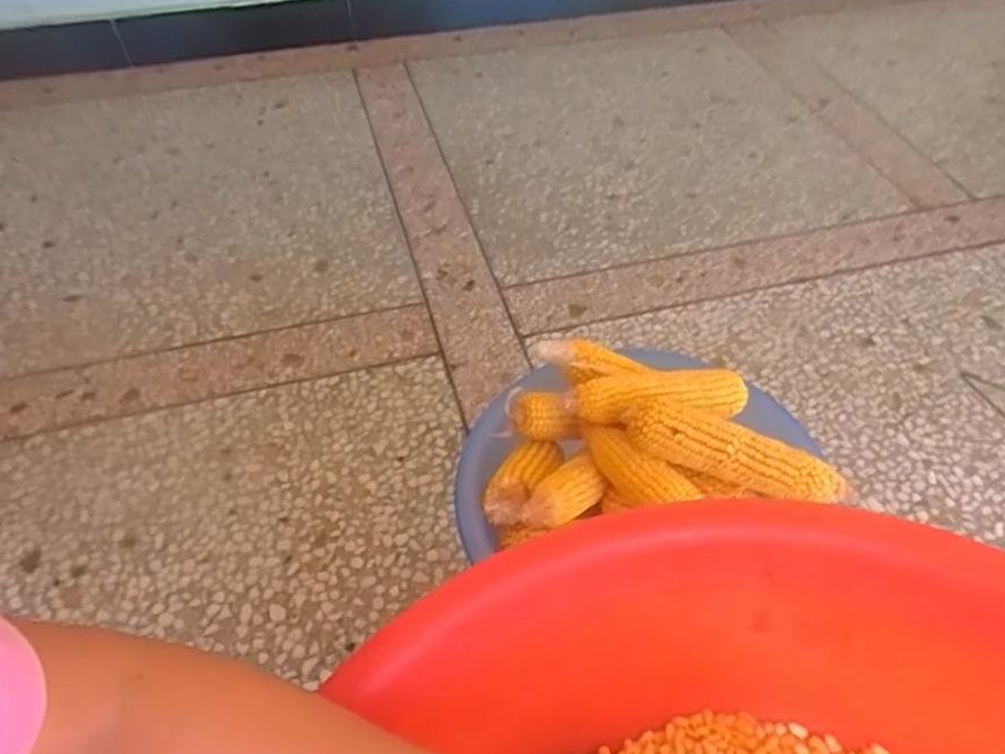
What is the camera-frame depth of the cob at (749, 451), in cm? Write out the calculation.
Edges: (626, 417), (847, 492)
True size across the view ≈ 21.4 cm
Apparent size = √((847 - 626)² + (492 - 417)²) = 233 px
Focal length ≈ 710 px
Distance = focal length · true size / apparent size = 710 · 21.4 / 233 = 65.2 cm
